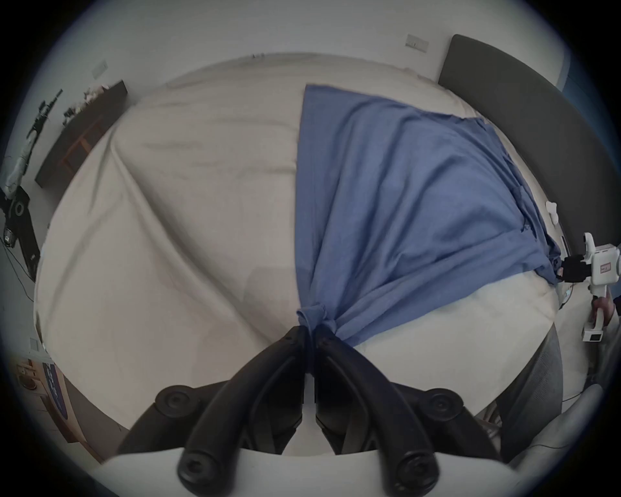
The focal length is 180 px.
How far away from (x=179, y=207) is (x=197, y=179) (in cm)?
4.1

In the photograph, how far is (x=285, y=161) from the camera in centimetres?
20.1

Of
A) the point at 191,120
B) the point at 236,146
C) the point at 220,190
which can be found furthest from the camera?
the point at 191,120

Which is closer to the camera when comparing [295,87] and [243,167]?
[243,167]

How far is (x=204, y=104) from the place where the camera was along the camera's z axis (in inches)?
11.84

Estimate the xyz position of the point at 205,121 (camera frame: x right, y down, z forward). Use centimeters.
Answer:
(-20.0, -24.3, 25.6)

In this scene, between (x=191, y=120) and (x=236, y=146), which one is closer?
(x=236, y=146)

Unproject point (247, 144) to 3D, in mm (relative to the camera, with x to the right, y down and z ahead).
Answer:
(-86, -143, 215)

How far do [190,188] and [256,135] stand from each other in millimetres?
123

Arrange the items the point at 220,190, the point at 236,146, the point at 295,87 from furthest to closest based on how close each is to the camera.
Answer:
the point at 295,87 → the point at 236,146 → the point at 220,190

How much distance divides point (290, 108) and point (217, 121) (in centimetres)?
13.4

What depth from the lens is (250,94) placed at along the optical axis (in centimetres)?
31.0

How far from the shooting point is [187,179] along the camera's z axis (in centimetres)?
18.6

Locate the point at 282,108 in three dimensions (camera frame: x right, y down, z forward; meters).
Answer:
(-0.051, -0.258, 0.270)

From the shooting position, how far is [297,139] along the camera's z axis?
0.726 ft

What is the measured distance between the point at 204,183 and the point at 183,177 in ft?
0.139

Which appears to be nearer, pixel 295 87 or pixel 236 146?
pixel 236 146

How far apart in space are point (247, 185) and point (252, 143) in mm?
80

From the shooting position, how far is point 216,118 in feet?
0.850

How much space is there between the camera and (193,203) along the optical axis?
174 mm

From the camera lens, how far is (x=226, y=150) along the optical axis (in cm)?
20.9

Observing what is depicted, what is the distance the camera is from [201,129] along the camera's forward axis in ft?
0.796
